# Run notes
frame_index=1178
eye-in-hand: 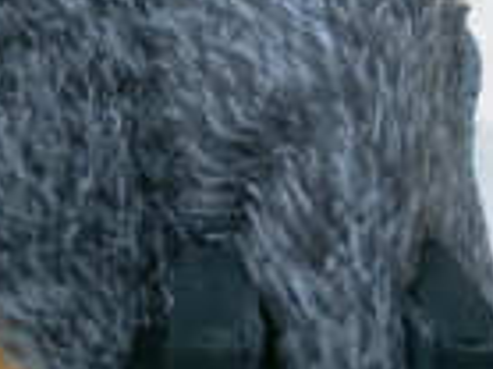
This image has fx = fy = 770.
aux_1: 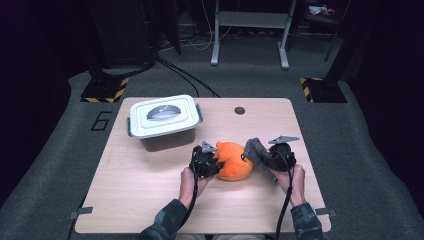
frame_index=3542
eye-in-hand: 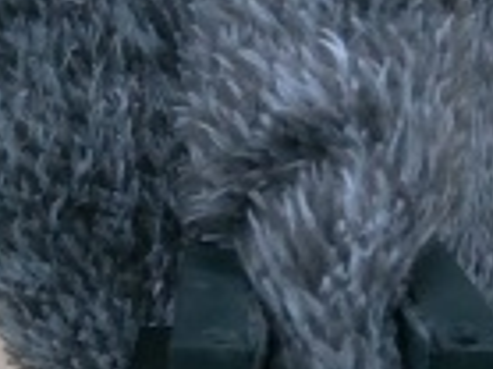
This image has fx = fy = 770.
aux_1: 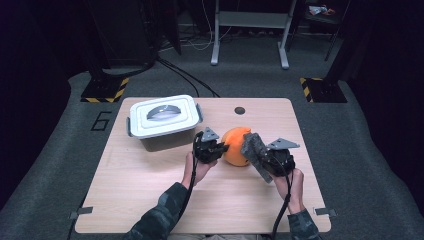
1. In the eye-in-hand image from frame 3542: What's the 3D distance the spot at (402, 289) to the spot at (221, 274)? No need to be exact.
2cm
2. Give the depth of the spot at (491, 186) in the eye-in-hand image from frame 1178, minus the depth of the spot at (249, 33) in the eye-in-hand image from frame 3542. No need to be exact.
12cm
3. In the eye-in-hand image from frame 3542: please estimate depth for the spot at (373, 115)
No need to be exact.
8cm
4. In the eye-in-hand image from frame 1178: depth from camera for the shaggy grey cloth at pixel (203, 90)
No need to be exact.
9cm
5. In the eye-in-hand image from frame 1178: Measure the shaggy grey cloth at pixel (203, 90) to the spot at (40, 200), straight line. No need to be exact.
2cm
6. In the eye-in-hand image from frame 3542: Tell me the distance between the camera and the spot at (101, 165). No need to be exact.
9cm
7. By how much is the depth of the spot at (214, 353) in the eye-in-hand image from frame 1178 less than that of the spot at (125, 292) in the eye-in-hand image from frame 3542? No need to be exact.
2cm
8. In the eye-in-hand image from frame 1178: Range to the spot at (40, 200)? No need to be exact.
9cm
